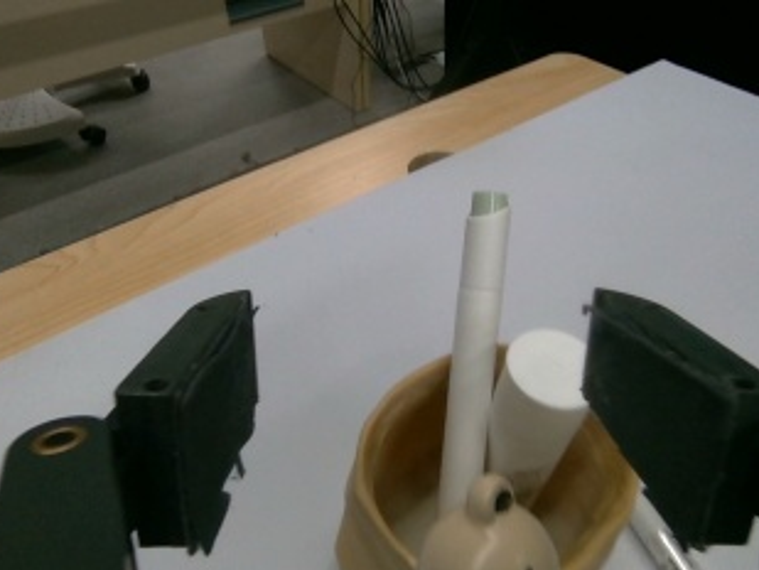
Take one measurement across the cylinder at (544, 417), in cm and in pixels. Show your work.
Physical size ≈ 2.2 cm
Edges: (493, 400), (579, 429)
Size in the image = sqrt((579 - 493)^2 + (429 - 400)^2) = 91 px
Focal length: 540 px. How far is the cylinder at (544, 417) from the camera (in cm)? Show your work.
Depth = focal length * physical size / size in the image = 540 * 2.2 / 91 = 13.1 cm
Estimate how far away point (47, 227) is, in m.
1.322
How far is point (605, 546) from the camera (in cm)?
12.7
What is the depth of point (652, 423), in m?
0.079
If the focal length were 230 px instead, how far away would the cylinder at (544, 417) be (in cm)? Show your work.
Depth = focal length * physical size / size in the image = 230 * 2.2 / 91 = 5.6 cm
